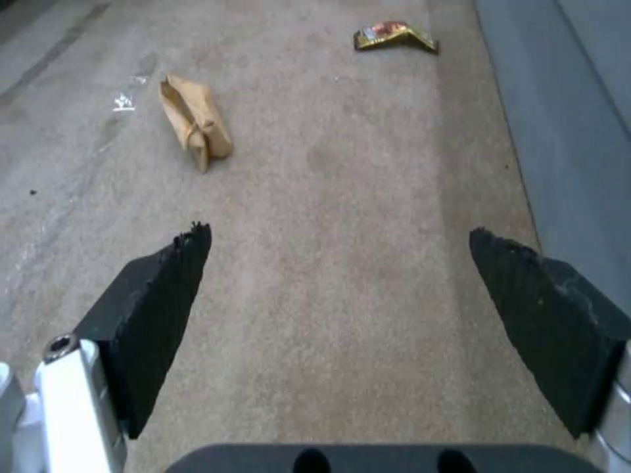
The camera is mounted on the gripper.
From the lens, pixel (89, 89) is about 734 millimeters away.
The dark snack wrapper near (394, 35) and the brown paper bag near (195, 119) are 467 millimeters apart.
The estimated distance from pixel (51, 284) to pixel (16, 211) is 175 millimeters.
